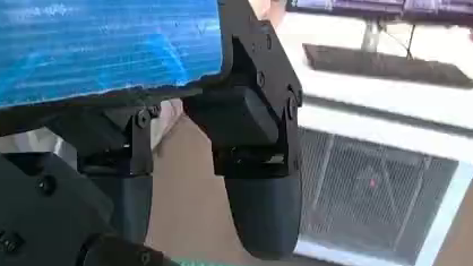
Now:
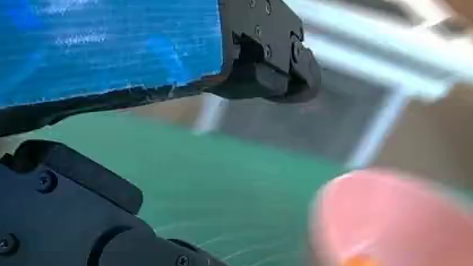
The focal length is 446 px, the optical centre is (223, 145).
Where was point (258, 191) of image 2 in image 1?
out of view
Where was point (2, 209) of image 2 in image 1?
on the gripper
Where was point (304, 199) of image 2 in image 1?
out of view
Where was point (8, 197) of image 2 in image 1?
on the gripper
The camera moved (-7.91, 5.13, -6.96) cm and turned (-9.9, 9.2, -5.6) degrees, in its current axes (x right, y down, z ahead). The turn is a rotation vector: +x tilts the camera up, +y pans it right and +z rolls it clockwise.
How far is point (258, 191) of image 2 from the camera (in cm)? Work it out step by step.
Same point in image 1: out of view, so can't triangulate
Depth ≈ 46.3 cm
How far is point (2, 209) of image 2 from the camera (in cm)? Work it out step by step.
Same point in image 1: it moves with the camera, so can't triangulate
Depth ≈ 7.6 cm
